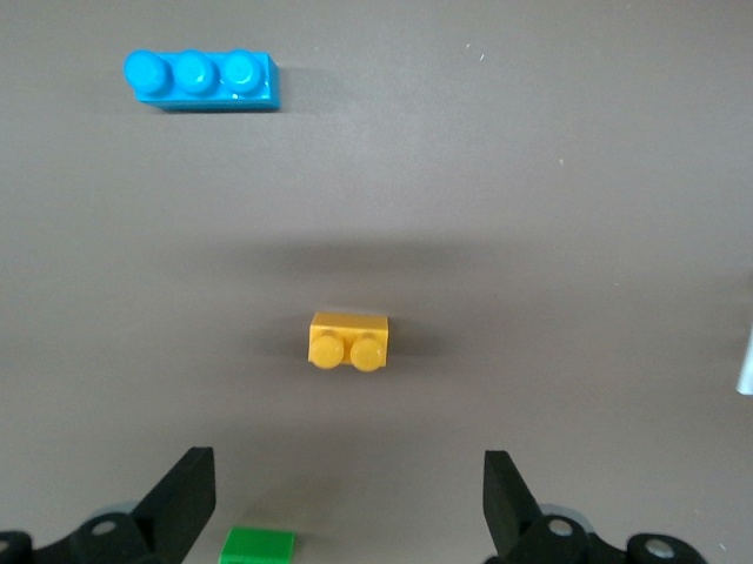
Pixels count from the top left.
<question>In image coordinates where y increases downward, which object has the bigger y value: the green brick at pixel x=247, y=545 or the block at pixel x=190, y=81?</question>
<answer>The green brick</answer>
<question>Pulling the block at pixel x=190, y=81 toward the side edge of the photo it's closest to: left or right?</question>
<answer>Left</answer>
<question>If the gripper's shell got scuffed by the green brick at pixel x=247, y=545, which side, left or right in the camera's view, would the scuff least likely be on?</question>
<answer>Right</answer>
